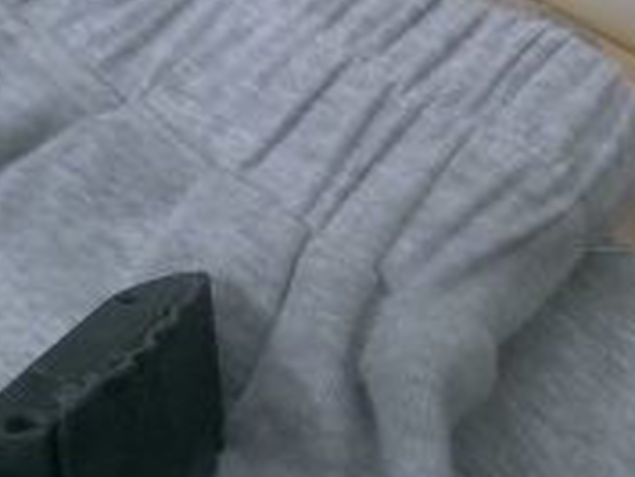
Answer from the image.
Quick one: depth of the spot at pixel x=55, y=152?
10.8 cm
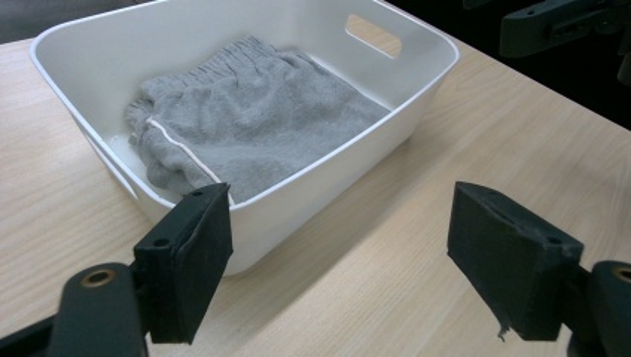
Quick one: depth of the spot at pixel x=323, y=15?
36.2 cm
